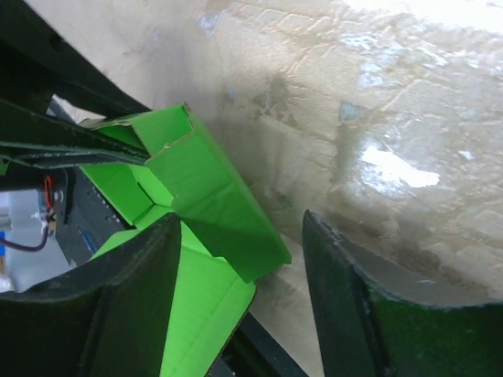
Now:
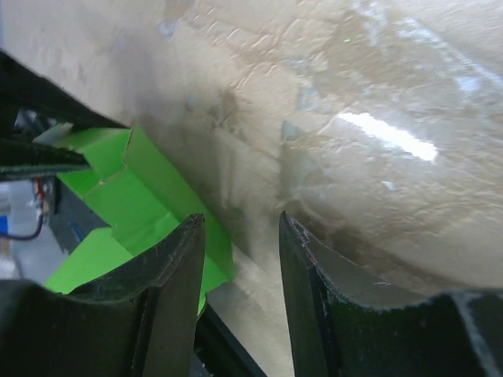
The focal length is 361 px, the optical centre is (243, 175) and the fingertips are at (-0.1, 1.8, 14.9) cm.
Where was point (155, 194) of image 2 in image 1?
[220, 163]
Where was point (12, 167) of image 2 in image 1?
[47, 148]
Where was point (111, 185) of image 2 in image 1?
[176, 149]
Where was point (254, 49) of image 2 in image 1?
[309, 32]
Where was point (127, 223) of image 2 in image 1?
[188, 194]
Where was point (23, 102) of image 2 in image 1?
[64, 83]
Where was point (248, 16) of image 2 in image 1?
[303, 0]
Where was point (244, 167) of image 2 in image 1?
[294, 153]
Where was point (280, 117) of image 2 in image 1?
[337, 97]
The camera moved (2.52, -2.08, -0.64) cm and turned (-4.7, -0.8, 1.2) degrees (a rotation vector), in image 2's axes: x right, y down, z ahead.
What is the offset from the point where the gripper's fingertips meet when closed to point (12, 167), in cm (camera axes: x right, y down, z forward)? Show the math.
Match in image 1: (47, 148)
Lens distortion: small
Without the rotation = (47, 148) rotated by (4.7, 0.8, -1.2) degrees = (51, 122)
Shift in y = 122 − 167 = -45 px
Pixels from centre = 122 − 175 = -53 px
Depth = (focal length × move down − pixels from centre × move ahead) ÷ shift = (361 × (-2.08) − (-53) × (-0.64)) ÷ (-45) = (-750.88 − 33.92) ÷ (-45) = -784.8 ÷ (-45) = 17.4 cm
Right of the camera ≈ -11.3 cm
Down from the camera ≈ -0.4 cm
From the fingertips = (right, down, depth) − fingertips = (-11.3, -0.4, 17.4) − (-0.1, 1.8, 14.9) = (-11.2, -2.2, 2.5) cm
Between the fingers? no
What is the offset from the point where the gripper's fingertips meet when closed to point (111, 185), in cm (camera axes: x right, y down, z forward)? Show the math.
Match in image 1: (176, 149)
Lens distortion: small
Without the rotation = (176, 149) rotated by (4.7, 0.8, -1.2) degrees = (180, 120)
Shift in x = 180 − 111 = 69 px
Pixels from centre = 180 − 243 = -63 px
Depth = (focal length × move right − pixels from centre × move ahead) ÷ shift = (361 × 2.52 − (-63) × (-0.64)) ÷ 69 = (909.72 − 40.32) ÷ 69 = 869.4 ÷ 69 = 12.6 cm
Right of the camera = (x − centre x) × depth ÷ focal length = (111 − 243) × 12.6 ÷ 361 = -4.6 cm
Down from the camera = (y − centre y) × depth ÷ focal length = (185 − 175) × 12.6 ÷ 361 = 0.3 cm
From the fingertips = (right, down, depth) − fingertips = (-4.6, 0.3, 12.6) − (-0.1, 1.8, 14.9) = (-4.5, -1.5, -2.3) cm
Between the fingers? no
